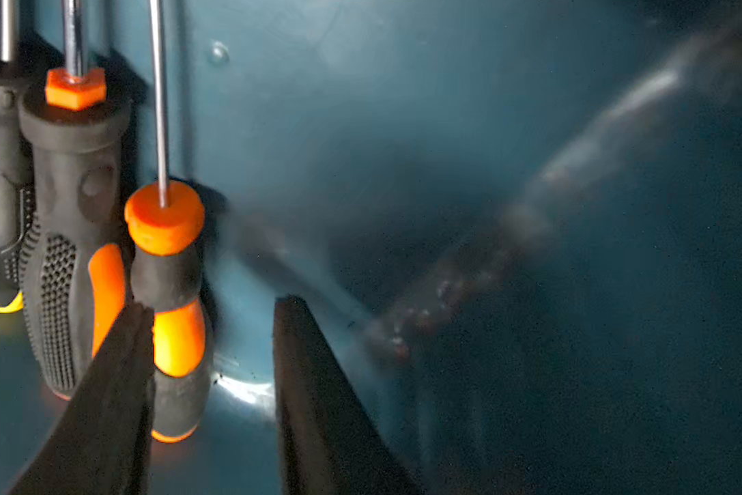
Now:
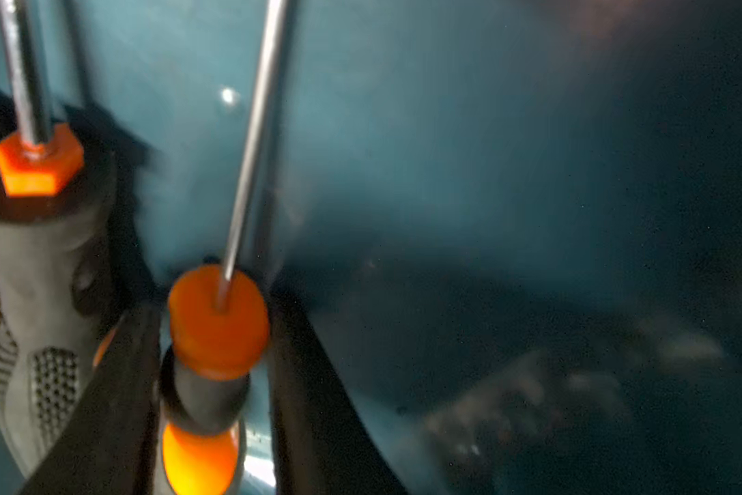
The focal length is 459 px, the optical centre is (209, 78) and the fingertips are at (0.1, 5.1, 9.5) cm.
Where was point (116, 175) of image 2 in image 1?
[130, 112]
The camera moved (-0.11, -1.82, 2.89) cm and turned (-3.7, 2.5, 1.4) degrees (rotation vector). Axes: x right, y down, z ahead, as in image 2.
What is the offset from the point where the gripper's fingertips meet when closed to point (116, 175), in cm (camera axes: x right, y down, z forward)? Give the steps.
In image 1: (130, 112)
Lens distortion: small
With the camera's turn undone = (130, 112) rotated by (3.7, -2.5, -1.4) degrees = (110, 85)
Disparity in y = 85 - 175 = -90 px
Pixels from centre = 85 - 78 = 7 px
Depth = (focal length * move down - pixels from centre * move ahead) / disparity = (459 * (-1.82) - 7 * 2.89) / (-90) = (-835.38 - 20.23) / (-90) = -855.61 / (-90) = 9.5 cm
Right of the camera = (x - centre x) * depth / focal length = (116 - 209) * 9.5 / 459 = -1.9 cm
Down from the camera = (y - centre y) * depth / focal length = (175 - 78) * 9.5 / 459 = 2.0 cm
From the fingertips = (right, down, depth) - fingertips = (-1.9, 2.0, 9.5) - (0.1, 5.1, 9.5) = (-2.0, -3.1, 0.0) cm
If I closed now, would that point be between the fingertips? no
